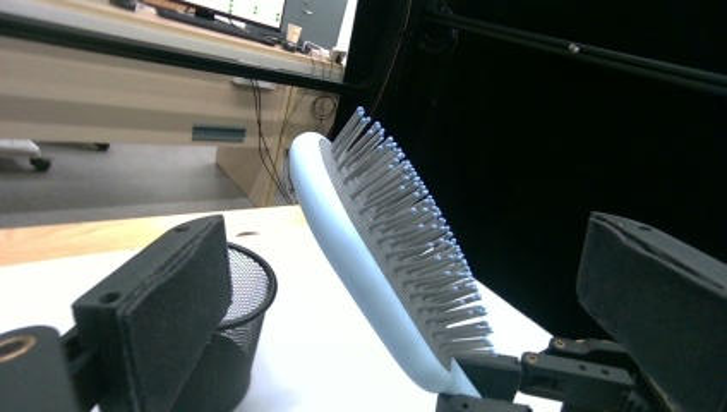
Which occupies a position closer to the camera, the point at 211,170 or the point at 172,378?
the point at 172,378

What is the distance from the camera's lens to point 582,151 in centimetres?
107.0

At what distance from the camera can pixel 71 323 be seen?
29.3 cm

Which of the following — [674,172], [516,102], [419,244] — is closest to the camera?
[419,244]

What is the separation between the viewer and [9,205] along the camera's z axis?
4.272 feet

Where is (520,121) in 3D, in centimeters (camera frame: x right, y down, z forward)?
(50.9, -27.8, 121.0)

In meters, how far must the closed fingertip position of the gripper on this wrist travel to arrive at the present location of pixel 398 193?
0.03

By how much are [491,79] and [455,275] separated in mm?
1299

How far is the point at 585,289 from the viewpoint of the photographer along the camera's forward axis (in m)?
0.09

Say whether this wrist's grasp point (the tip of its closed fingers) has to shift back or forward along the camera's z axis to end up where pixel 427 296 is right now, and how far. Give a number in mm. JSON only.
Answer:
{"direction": "forward", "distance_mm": 26}

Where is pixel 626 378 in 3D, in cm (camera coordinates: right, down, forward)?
(12.6, 8.3, 17.7)

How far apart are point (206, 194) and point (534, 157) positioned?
1422mm

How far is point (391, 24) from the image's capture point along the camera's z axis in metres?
1.34

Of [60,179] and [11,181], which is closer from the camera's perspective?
[11,181]

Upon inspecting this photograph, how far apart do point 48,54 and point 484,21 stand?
1.33 metres

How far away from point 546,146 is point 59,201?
175.1 centimetres

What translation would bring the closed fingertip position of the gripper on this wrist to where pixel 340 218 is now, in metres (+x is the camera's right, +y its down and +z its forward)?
(-0.017, -0.003, 0.009)

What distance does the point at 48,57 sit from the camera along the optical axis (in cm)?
104.5

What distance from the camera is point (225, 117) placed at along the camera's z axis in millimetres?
1452

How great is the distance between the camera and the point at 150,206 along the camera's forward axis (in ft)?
5.08

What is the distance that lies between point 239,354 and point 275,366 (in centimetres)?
8.2

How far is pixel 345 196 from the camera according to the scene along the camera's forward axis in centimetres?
12.7

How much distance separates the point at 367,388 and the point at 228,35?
146.9cm

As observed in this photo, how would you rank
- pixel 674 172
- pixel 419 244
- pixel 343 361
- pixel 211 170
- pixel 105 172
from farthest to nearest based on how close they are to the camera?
pixel 211 170, pixel 105 172, pixel 674 172, pixel 343 361, pixel 419 244

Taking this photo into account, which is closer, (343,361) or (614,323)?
(614,323)

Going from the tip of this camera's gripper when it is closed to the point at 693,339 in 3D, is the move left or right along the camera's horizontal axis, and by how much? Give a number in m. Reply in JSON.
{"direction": "right", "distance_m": 0.048}

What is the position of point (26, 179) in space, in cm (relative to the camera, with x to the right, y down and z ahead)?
(-133.3, -10.6, 145.7)
